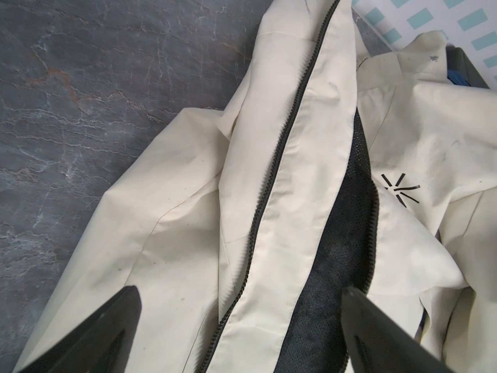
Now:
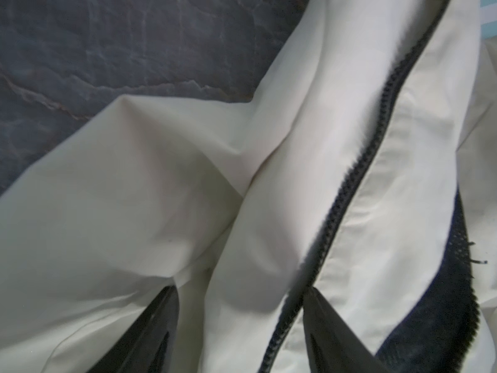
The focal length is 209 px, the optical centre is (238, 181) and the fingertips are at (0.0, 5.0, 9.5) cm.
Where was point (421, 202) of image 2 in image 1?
[324, 137]
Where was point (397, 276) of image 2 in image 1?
[319, 177]
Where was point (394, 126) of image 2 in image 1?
[302, 104]
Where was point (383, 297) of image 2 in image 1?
[318, 192]
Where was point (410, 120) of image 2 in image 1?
[311, 101]
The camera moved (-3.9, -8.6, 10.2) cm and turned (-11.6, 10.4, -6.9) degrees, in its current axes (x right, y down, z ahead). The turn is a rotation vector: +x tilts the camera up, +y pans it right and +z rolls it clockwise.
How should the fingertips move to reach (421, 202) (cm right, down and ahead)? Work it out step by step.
Match in image 1: (324, 137)
Lens distortion: small
Corrected for the turn = (324, 137) rotated by (11.6, -10.4, 6.9) degrees = (293, 103)
Disparity in x = 293 - 421 = -128 px
Pixels from centre = 293 - 238 = 55 px
Depth = (focal length × move right - pixels from centre × move ahead) / disparity = (209 × (-3.9) - 55 × 10.2) / (-128) = (-815.1 - 561) / (-128) = -1376.1 / (-128) = 10.8 cm
Right of the camera = (x - centre x) × depth / focal length = (421 - 238) × 10.8 / 209 = 9.5 cm
Down from the camera = (y - centre y) × depth / focal length = (202 - 181) × 10.8 / 209 = 1.1 cm
Offset = (right, down, depth) - fingertips = (9.5, 1.1, 10.8) - (0.0, 5.0, 9.5) = (9.5, -3.9, 1.3) cm
Would the fingertips close on that exact spot? no
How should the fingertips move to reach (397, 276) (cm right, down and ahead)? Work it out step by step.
Match in image 1: (319, 177)
Lens distortion: small
Corrected for the turn = (319, 177) rotated by (11.6, -10.4, 6.9) degrees = (281, 143)
Disparity in y = 143 - 276 = -133 px
Pixels from centre = 143 - 181 = -38 px
Depth = (focal length × move down - pixels from centre × move ahead) / disparity = (209 × (-8.6) - (-38) × 10.2) / (-133) = (-1797.4 - (-387.6)) / (-133) = -1409.8 / (-133) = 10.6 cm
Right of the camera ≈ 8.1 cm
Down from the camera ≈ 4.5 cm
Offset = (right, down, depth) - fingertips = (8.1, 4.5, 10.6) - (0.0, 5.0, 9.5) = (8.1, -0.5, 1.1) cm
Would the fingertips close on that exact spot? no
